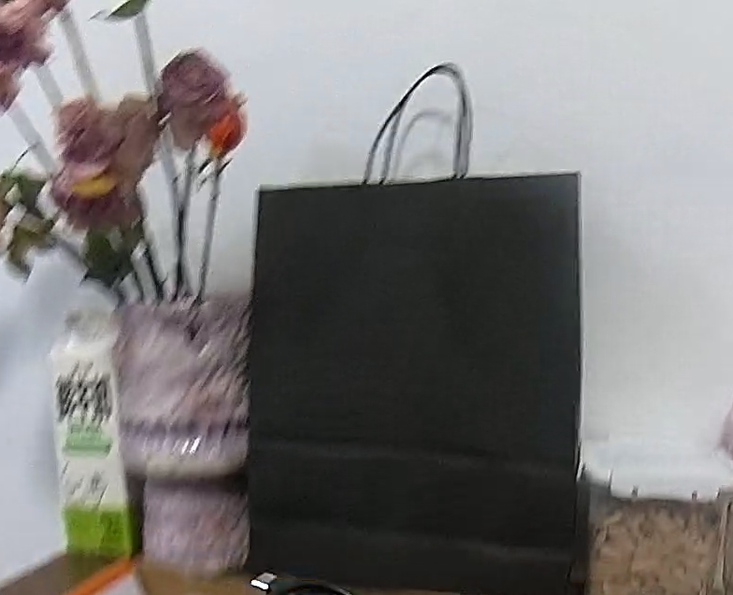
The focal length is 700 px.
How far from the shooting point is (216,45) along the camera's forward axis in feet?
2.205

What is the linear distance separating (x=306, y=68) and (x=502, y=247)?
0.957 ft

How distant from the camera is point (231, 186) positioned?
663 mm

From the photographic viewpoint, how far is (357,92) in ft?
2.048

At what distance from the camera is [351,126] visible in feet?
2.053

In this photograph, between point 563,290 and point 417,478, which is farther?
point 417,478

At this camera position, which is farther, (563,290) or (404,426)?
(404,426)

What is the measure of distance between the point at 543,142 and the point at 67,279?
52.2 cm

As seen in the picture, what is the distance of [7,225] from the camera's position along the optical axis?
55.8cm

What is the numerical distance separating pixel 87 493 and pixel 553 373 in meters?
0.445

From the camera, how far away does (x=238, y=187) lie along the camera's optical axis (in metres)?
0.661

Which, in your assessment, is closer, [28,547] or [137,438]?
[137,438]

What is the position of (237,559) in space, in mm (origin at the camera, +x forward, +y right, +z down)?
(572, -116, 227)

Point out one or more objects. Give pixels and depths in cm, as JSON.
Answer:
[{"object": "food container", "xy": [650, 536], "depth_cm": 43.8}]

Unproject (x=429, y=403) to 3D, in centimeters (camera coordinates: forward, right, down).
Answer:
(49.1, 4.5, 7.5)

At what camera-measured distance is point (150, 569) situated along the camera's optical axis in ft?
1.359

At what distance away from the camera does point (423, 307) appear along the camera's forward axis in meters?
0.495

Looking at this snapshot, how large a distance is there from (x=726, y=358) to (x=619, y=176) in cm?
17.5
